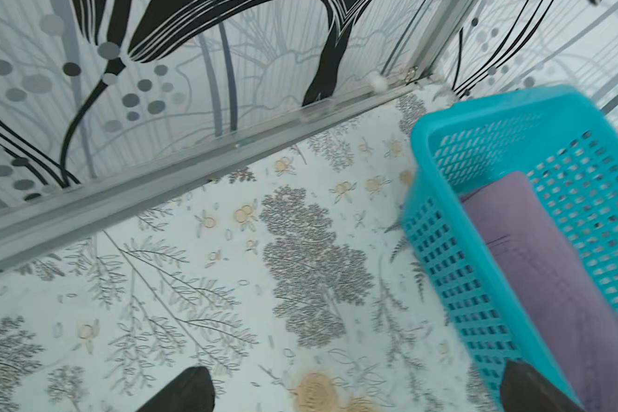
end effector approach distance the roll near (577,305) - 4.1 inches.
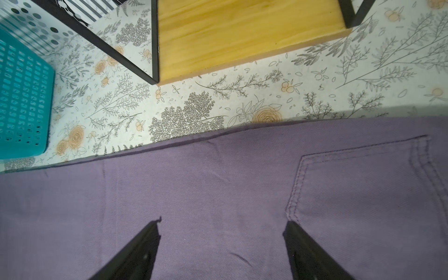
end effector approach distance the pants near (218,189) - 4.1 inches.
